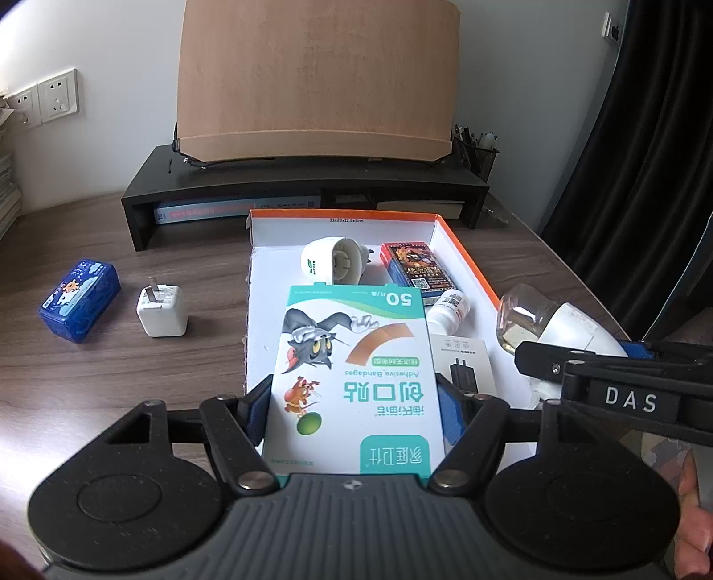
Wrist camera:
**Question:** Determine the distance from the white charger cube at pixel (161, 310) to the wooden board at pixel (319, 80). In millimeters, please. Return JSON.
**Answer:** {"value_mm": 334}

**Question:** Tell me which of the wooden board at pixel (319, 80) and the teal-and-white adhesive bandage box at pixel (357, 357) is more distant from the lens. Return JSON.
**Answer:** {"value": "wooden board"}

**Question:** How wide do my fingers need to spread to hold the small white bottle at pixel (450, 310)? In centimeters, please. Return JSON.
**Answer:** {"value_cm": 3.0}

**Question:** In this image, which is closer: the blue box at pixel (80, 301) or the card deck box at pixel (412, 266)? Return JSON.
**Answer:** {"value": "blue box"}

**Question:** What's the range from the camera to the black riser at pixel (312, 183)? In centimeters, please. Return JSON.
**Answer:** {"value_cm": 36.9}

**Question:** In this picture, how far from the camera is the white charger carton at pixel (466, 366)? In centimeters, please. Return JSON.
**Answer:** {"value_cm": 25.6}

